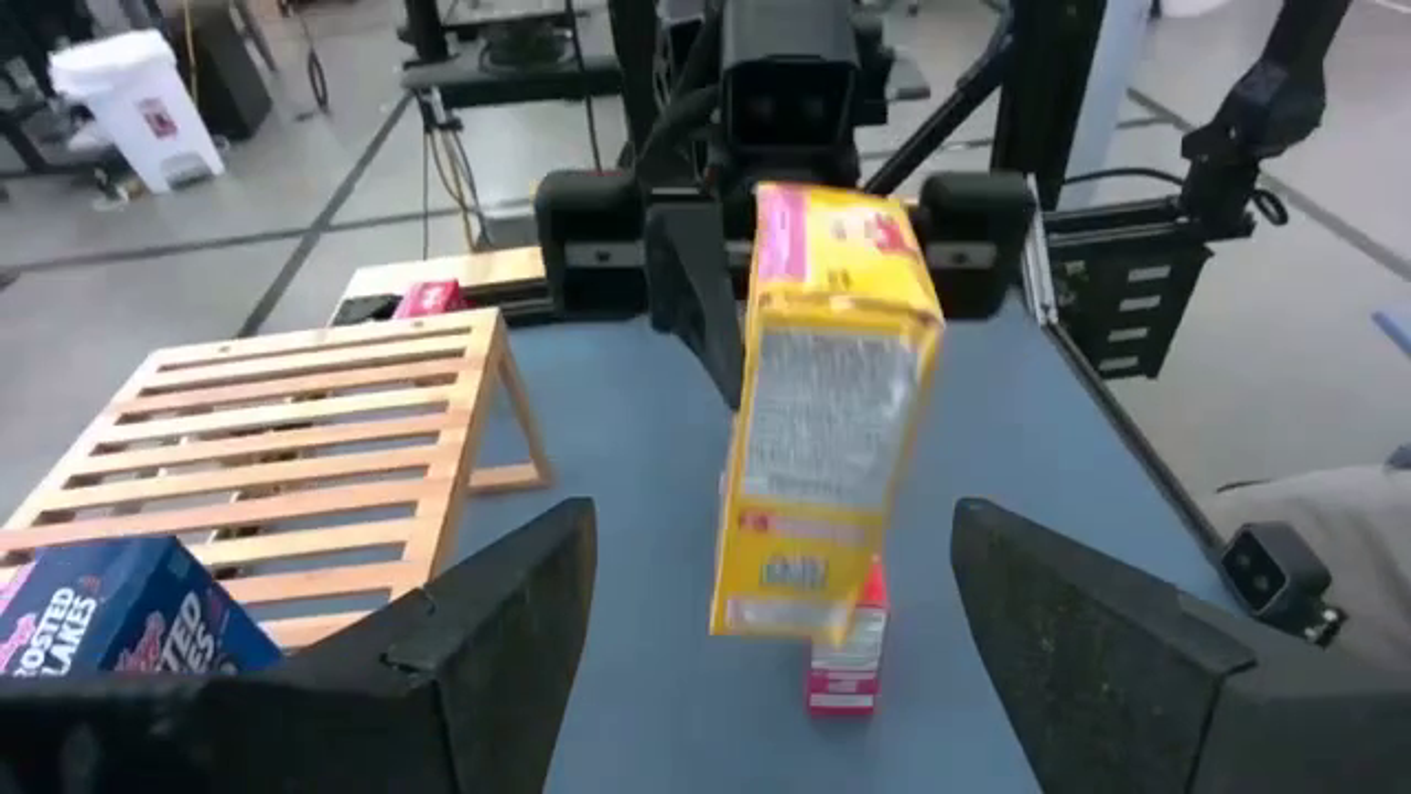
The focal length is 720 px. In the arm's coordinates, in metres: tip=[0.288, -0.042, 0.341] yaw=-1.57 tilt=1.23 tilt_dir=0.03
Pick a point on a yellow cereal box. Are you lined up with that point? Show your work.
Yellow cereal box: pixel (845, 323)
Spot straight below the gripper: below the picture
Error right in the picture ≈ 0.018 m
Error up in the picture ≈ 0.058 m
Picture right, in the arm's axes = (cos(yaw), sin(yaw)) = (cos(-1.57), sin(-1.57)) = (0.001, -1.000)
Picture up, in the arm's axes = (-sin(yaw), cos(yaw)) = (1.000, 0.001)
Move = error right × picture right + error up × picture up = 0.018 × (0.001, -1.000) + 0.058 × (1.000, 0.001) = (0.058, -0.018) m
Target = tip + move = (0.288, -0.042) + (0.058, -0.018) = (0.346, -0.060) m
Distance to move = √(0.058² + (-0.018)²) = 0.061 m
Lined up (within 0.02 m)? 0.061 ≥ 0.02, so no
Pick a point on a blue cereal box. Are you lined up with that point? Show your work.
Blue cereal box: pixel (115, 605)
Spot straight below the gripper: below the picture
Error right in the picture ≈ -0.176 m
Error up in the picture ≈ 0.039 m
Picture right, in the arm's axes = (cos(yaw), sin(yaw)) = (cos(-1.57), sin(-1.57)) = (0.001, -1.000)
Picture up, in the arm's axes = (-sin(yaw), cos(yaw)) = (1.000, 0.001)
Move = error right × picture right + error up × picture up = -0.176 × (0.001, -1.000) + 0.039 × (1.000, 0.001) = (0.039, 0.176) m
Target = tip + move = (0.288, -0.042) + (0.039, 0.176) = (0.327, 0.134) m
Distance to move = √(0.039² + 0.176²) = 0.180 m
Lined up (within 0.02 m)? 0.180 ≥ 0.02, so no
